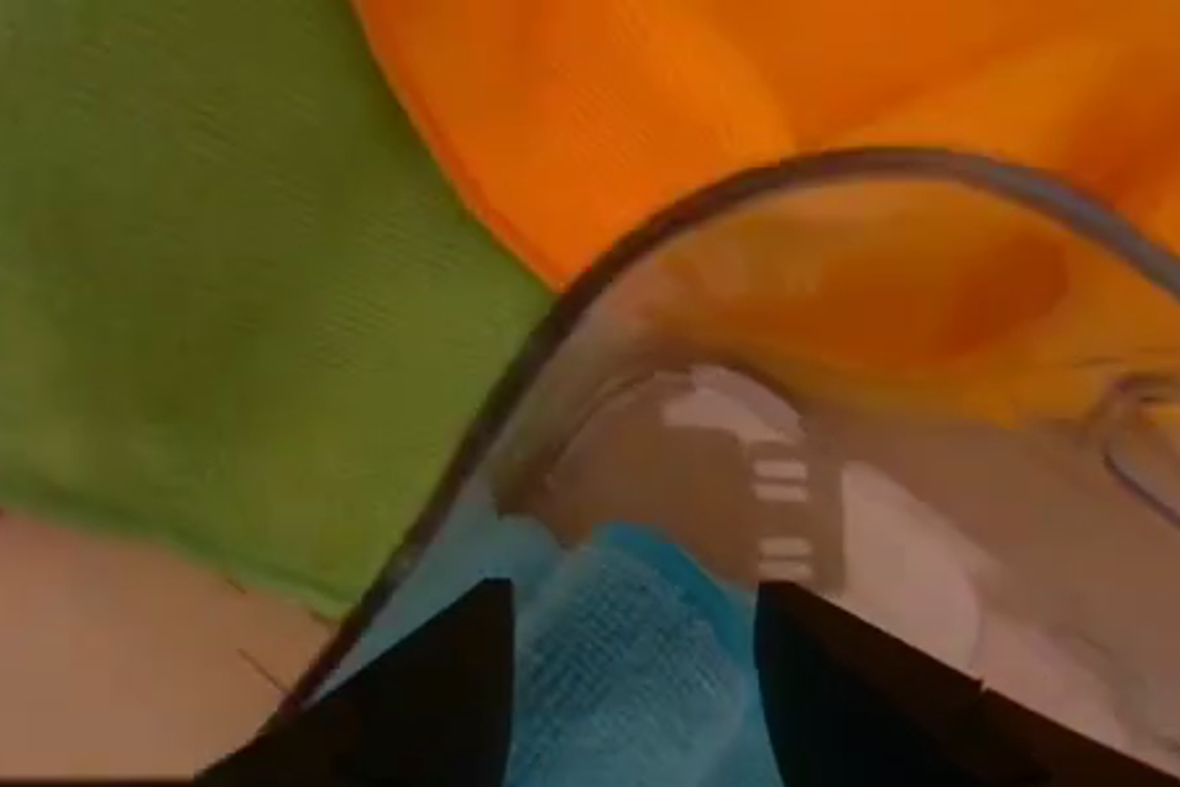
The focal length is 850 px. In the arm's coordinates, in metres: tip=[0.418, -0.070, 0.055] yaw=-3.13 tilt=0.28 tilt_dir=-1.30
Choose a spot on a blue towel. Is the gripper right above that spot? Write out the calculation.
Blue towel: pixel (610, 759)
Spot straight below the gripper: (653, 601)
Offset right in the image ≈ -0.006 m
Offset up in the image ≈ -0.024 m
Image right, in the arm's axes = (cos(yaw), sin(yaw)) = (cos(-3.13), sin(-3.13)) = (-1.000, -0.012)
Image up, in the arm's axes = (-sin(yaw), cos(yaw)) = (0.012, -1.000)
Move = offset right × image right + offset up × image up = -0.006 × (-1.000, -0.012) + (-0.024) × (0.012, -1.000) = (0.006, 0.024) m
Target = tip + move = (0.418, -0.070) + (0.006, 0.024) = (0.424, -0.046) m
Length of the move = √(0.006² + 0.024²) = 0.025 m
Lined up (within 0.02 m)? 0.025 ≥ 0.02, so no
